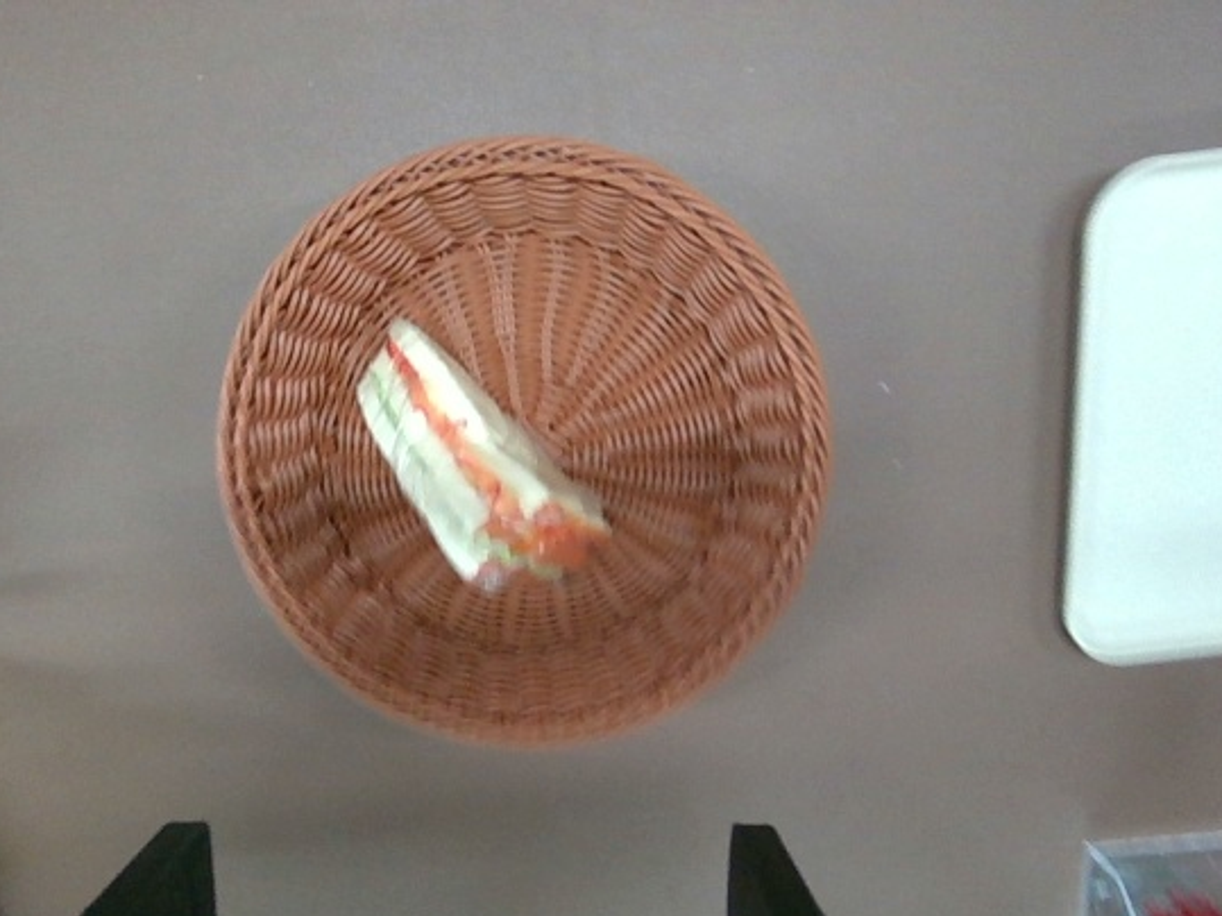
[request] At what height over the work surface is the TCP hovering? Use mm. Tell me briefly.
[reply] The drop is 329 mm.
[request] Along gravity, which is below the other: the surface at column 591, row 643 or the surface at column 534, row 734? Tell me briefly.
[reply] It's the surface at column 591, row 643.
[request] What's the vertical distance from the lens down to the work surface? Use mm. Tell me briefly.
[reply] It's 472 mm up.
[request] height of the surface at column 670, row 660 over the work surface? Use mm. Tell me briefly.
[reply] Its height is 43 mm.
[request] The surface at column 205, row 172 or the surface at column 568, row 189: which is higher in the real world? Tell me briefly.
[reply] The surface at column 568, row 189 is higher.
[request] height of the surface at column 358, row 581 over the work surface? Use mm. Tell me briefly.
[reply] Its height is 18 mm.
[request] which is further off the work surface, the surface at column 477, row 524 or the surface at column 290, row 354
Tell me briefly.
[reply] It's the surface at column 477, row 524.
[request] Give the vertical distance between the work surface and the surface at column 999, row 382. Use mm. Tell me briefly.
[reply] It's 0 mm up.
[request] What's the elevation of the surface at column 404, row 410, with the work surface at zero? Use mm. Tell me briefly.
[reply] Its height is 63 mm.
